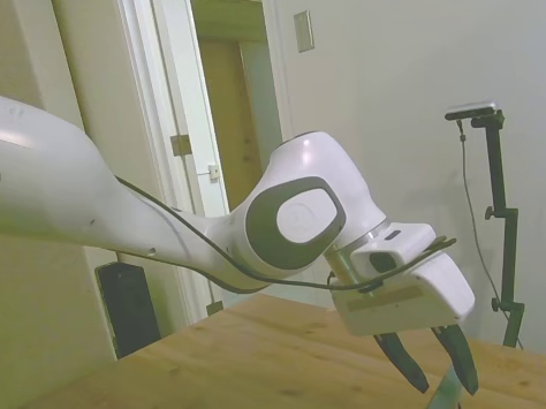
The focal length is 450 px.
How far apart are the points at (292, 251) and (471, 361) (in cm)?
24.8
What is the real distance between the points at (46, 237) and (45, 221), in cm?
3.3
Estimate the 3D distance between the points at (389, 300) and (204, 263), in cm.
21.7
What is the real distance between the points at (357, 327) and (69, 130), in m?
0.395
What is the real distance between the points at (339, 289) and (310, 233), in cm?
16.0
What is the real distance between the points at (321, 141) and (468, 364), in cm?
29.9
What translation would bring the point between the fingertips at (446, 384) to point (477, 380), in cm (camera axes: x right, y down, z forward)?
2.5, -1.6, -3.7
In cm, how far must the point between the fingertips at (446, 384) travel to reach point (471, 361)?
5.9
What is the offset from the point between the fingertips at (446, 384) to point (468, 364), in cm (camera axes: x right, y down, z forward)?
1.3, -3.6, -4.5
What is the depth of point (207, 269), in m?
0.525
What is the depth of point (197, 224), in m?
0.524
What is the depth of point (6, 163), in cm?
33.0
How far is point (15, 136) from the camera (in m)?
0.335
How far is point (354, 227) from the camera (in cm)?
49.7
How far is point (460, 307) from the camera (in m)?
0.459
